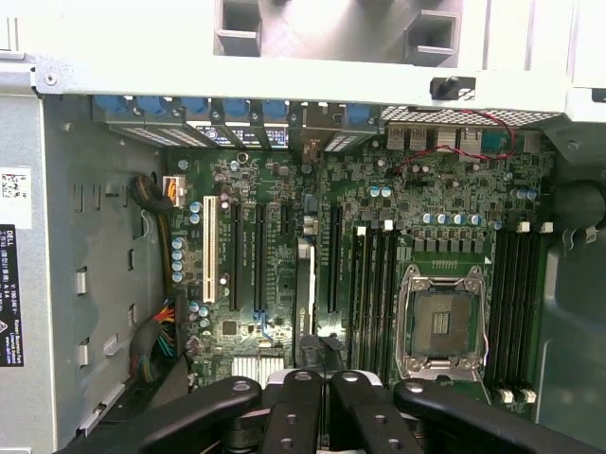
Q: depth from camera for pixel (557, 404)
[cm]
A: 30.8 cm
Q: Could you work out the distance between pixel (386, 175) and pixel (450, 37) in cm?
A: 11.3 cm
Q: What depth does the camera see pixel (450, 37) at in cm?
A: 27.9 cm
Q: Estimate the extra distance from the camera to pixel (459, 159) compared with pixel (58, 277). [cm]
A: 11.1 cm
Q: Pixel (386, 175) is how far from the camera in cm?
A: 30.9 cm
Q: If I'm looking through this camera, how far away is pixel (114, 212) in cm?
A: 22.4 cm
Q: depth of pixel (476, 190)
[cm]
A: 31.4 cm
